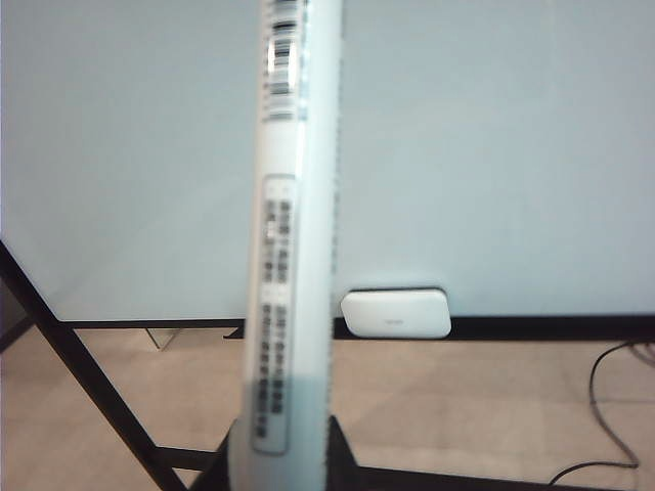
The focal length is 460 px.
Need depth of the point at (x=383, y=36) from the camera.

0.415 m, roughly.

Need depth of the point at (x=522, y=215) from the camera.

0.467 m, roughly.

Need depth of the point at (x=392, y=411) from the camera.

1.321 m, roughly.

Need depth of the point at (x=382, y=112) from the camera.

0.452 m, roughly.

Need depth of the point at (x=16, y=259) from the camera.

0.778 m, roughly.

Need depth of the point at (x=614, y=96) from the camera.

0.386 m, roughly.

